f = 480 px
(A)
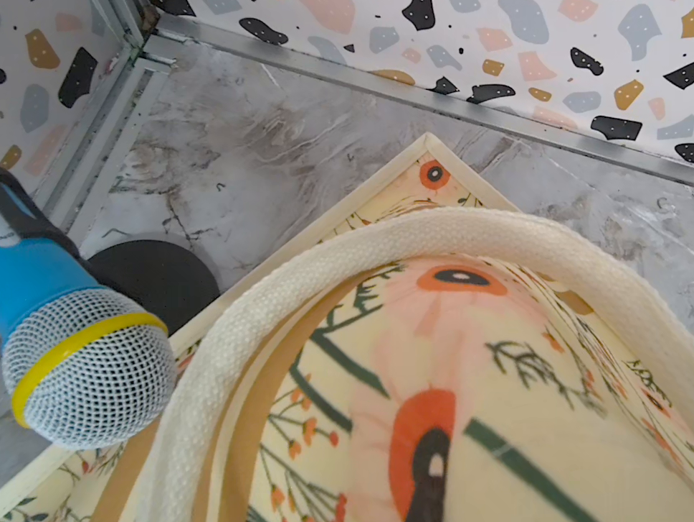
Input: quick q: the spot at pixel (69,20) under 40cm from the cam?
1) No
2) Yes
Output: 1
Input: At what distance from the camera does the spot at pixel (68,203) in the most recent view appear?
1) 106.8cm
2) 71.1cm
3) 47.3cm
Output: 3
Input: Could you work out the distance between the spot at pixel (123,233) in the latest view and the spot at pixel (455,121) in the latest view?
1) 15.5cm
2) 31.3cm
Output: 2
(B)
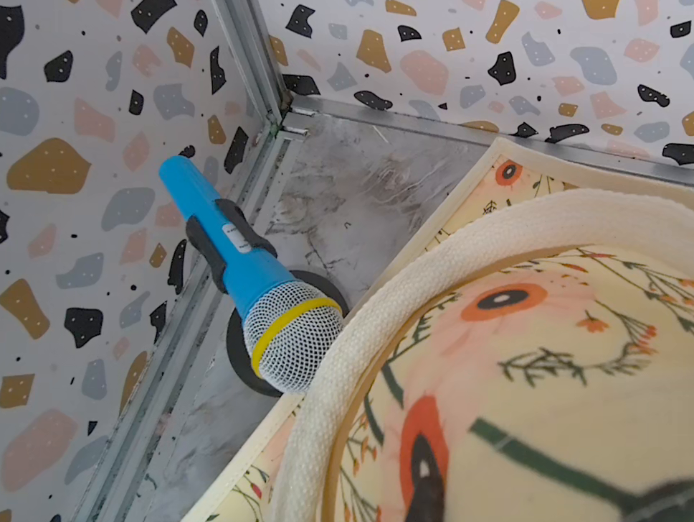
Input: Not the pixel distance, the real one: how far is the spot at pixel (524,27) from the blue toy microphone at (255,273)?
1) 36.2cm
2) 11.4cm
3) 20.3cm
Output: 1
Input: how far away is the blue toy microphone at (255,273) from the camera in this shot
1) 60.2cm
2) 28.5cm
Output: 2
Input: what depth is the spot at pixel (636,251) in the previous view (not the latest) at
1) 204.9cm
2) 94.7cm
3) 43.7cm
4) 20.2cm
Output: 3
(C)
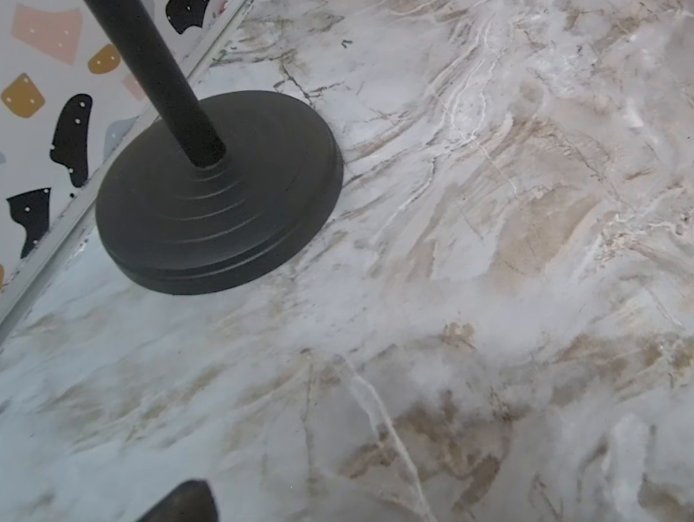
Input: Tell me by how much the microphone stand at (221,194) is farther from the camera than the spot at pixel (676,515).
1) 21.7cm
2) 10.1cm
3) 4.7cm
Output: 2
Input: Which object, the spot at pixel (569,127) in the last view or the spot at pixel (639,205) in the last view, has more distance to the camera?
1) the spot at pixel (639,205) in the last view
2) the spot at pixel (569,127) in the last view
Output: 2
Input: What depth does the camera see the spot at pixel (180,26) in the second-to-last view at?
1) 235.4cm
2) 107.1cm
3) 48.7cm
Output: 3
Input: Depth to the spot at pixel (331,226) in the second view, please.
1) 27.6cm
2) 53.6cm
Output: 2
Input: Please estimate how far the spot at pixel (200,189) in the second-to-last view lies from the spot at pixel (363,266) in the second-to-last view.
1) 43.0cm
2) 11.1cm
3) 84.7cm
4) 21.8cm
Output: 4
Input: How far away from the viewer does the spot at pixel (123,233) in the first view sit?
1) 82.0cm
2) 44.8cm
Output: 2
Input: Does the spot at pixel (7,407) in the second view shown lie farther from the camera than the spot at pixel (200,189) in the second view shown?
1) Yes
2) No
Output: 1
